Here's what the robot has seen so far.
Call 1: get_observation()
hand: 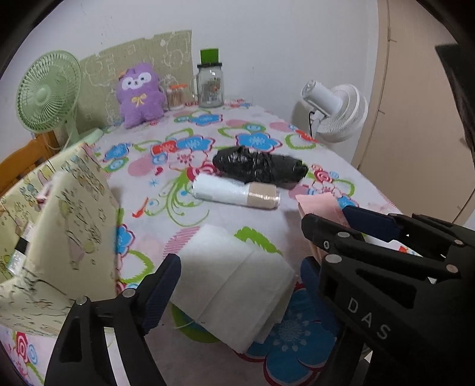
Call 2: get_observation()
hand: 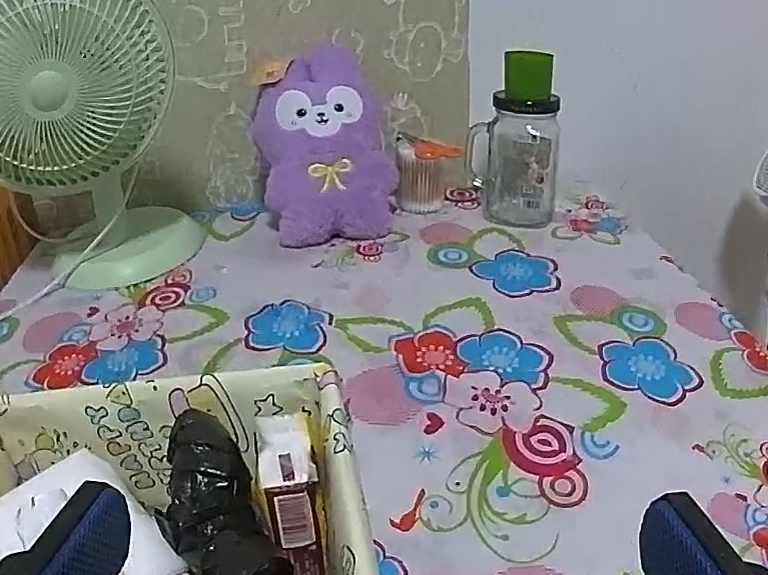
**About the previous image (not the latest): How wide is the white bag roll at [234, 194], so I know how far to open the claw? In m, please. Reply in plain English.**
The real width of the white bag roll at [234, 194] is roughly 0.026 m.

